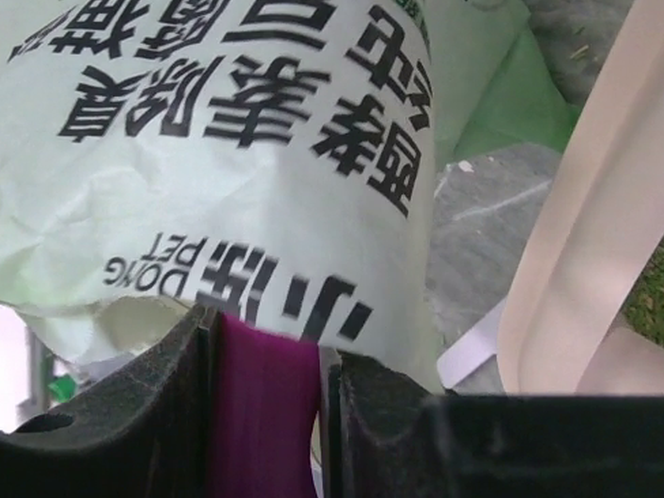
Measured from the camera, is the spot at pixel (365, 263) farther than the spot at pixel (309, 0)?
Answer: No.
Measured from the camera, is the spot at pixel (242, 486) farther than the spot at pixel (408, 176)?
Answer: No.
Measured from the camera, is the spot at pixel (59, 178) farther than the spot at pixel (218, 266)?
Answer: Yes.
Calculate the distance from the spot at pixel (146, 163) to the spot at pixel (59, 178). Use a full sentence.
Answer: The straight-line distance between the spot at pixel (146, 163) and the spot at pixel (59, 178) is 2.5 cm.
